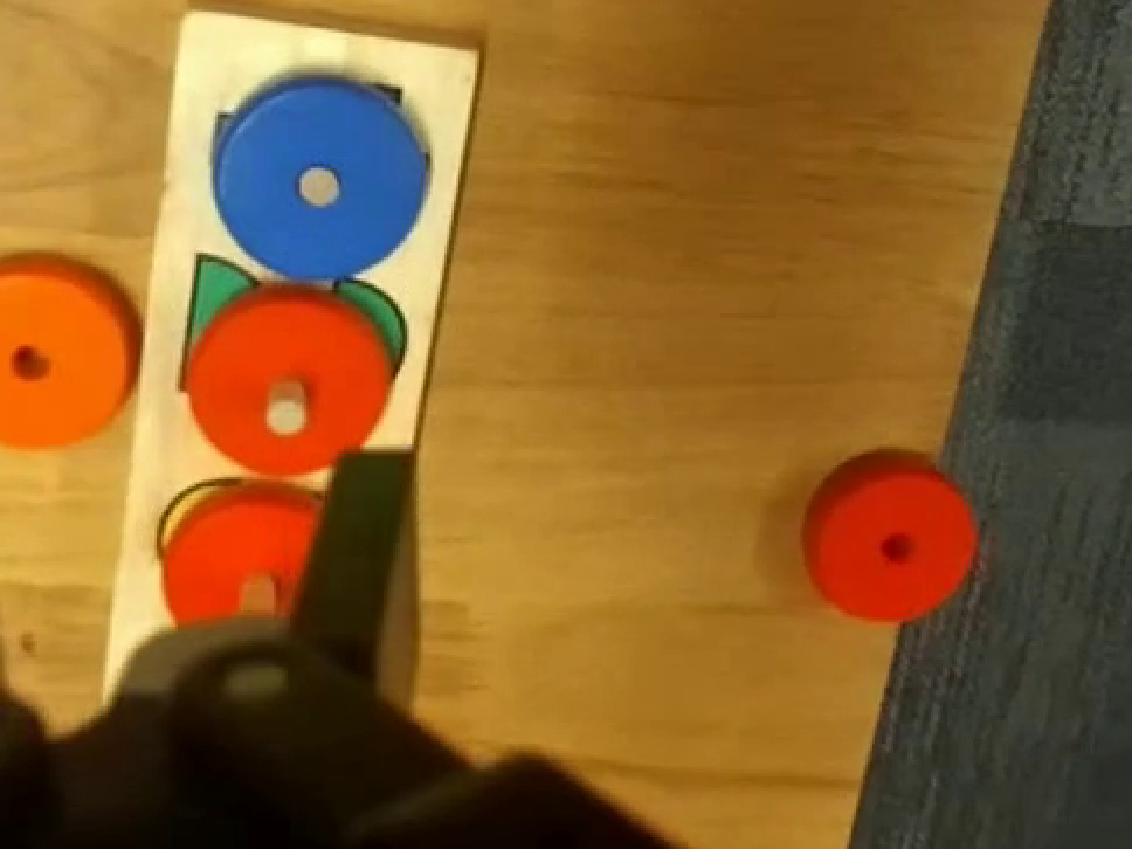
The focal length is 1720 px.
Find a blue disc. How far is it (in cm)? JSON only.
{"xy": [319, 155], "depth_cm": 30.4}
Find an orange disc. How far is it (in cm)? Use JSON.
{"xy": [38, 319], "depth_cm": 32.1}
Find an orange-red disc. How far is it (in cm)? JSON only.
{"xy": [889, 525], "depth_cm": 36.3}
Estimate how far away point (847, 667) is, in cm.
38.9
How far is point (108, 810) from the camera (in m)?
0.110
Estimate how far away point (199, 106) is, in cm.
30.8
